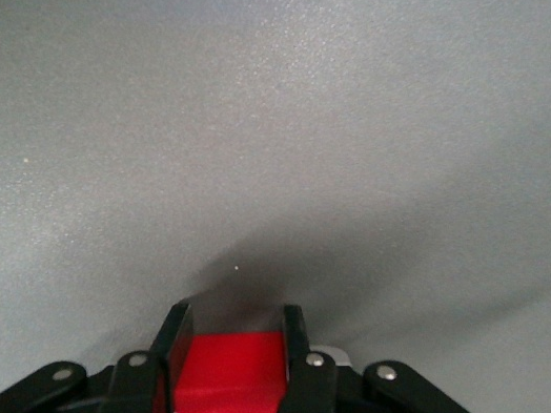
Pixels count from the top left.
Question: How far is the surface at (68,86) from me, looking through this camera in inches? Return JSON.
Answer: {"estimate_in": 5}

Question: At which pixel can you see a red cube, and how far away, in inches? Return JSON.
Answer: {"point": [226, 390], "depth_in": 4}

Question: From the camera, how far is the surface at (170,49) in inches? Return JSON.
Answer: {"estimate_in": 5}

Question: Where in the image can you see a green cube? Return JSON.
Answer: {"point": null}

